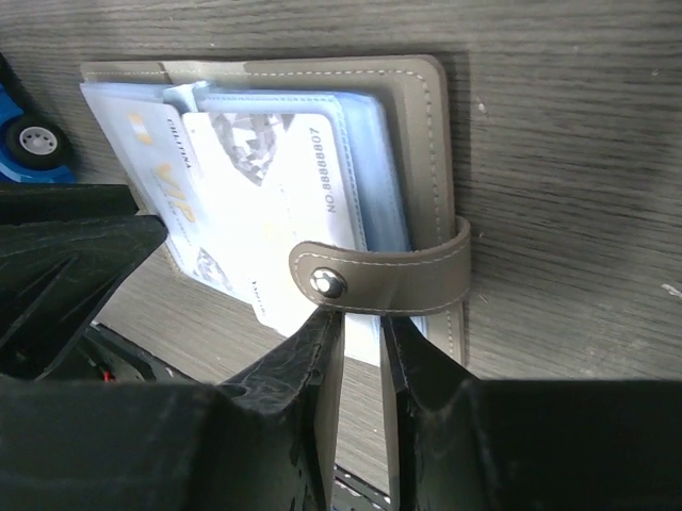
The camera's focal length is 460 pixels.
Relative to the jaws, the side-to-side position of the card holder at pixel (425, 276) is 1.7 centimetres to the right.
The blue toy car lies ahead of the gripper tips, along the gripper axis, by 9.6 centimetres.
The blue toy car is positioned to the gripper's left.
